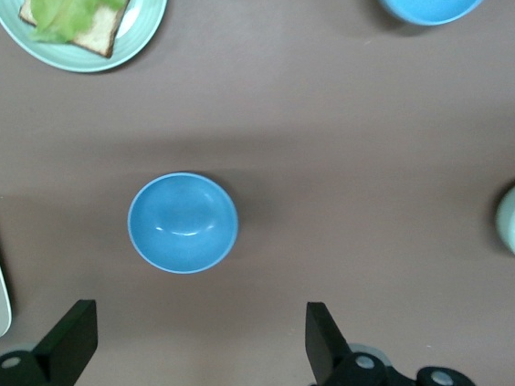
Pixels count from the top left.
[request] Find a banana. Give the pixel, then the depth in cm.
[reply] not found
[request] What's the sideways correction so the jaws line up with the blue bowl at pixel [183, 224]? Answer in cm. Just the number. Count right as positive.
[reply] -5
